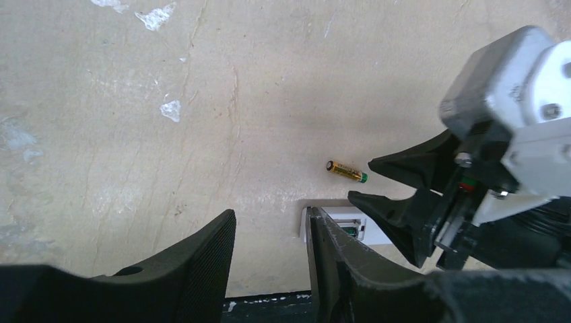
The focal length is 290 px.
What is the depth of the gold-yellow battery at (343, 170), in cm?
29.0
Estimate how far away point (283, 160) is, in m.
0.271
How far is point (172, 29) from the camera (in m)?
0.224
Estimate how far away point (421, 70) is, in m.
0.290
